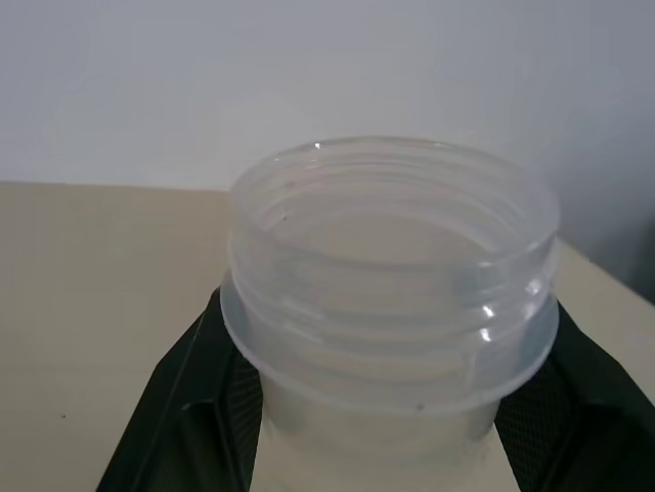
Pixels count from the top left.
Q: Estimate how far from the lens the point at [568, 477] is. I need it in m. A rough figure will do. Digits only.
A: 0.06
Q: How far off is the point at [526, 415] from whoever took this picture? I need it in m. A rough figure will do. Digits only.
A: 0.07
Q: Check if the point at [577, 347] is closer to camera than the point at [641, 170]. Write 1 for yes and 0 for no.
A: 1
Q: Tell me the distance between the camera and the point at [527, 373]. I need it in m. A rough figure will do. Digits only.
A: 0.07
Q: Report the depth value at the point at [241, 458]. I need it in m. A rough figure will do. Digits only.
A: 0.07
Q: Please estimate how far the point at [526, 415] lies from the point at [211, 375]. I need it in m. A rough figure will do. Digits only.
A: 0.05
